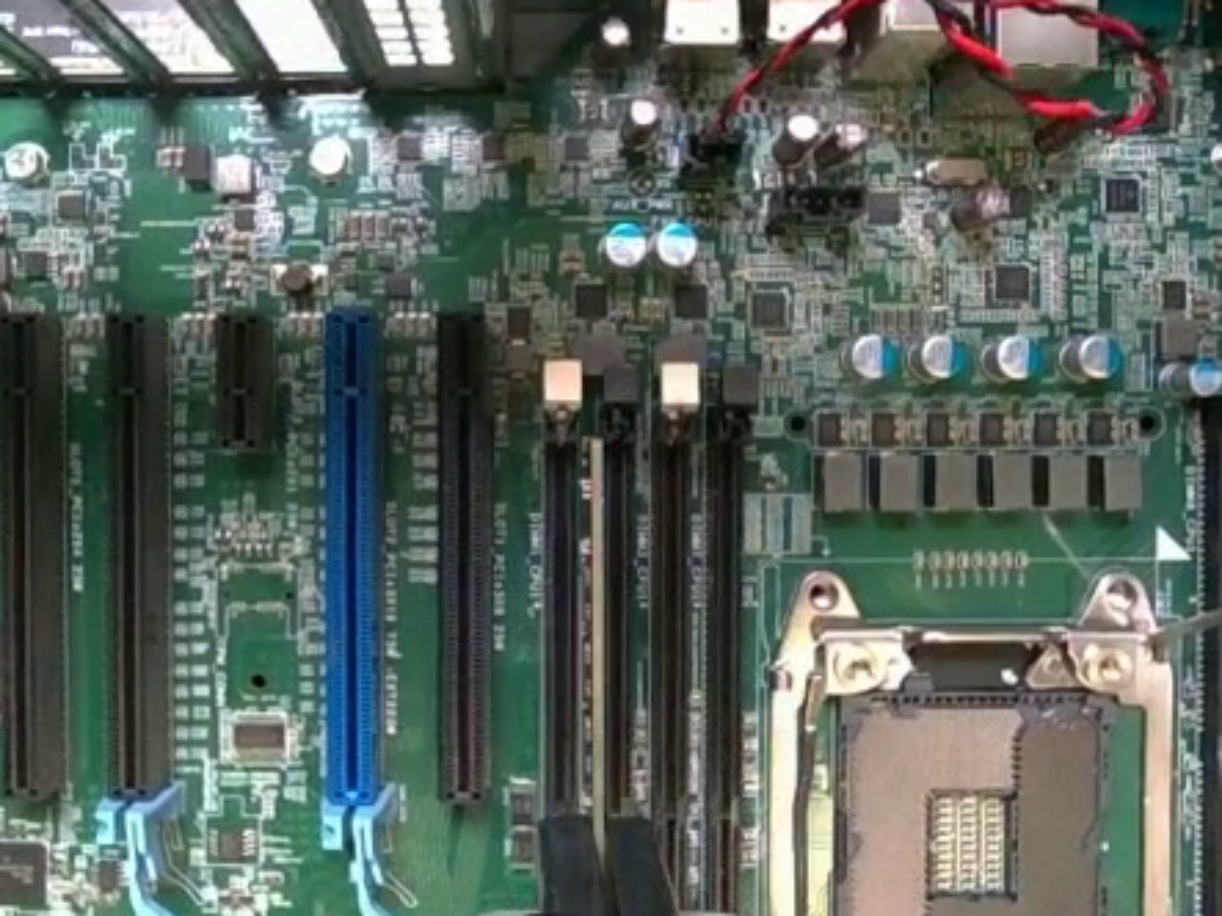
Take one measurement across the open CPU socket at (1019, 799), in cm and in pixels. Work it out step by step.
Real span: about 7.6 cm
Opposite edges: (770, 798), (1170, 801)
Span in pixels = sqrt((1170 - 770)^2 + (801 - 798)^2) = 400 px
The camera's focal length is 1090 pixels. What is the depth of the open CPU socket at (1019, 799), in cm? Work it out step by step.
Distance = focal length * real span / span in pixels = 1090 * 7.6 / 400 = 20.7 cm
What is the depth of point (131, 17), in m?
0.175
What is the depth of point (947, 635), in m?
0.202
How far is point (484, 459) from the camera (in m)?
0.204
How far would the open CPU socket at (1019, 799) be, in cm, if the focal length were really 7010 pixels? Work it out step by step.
Distance = focal length * real span / span in pixels = 7010 * 7.6 / 400 = 133.2 cm
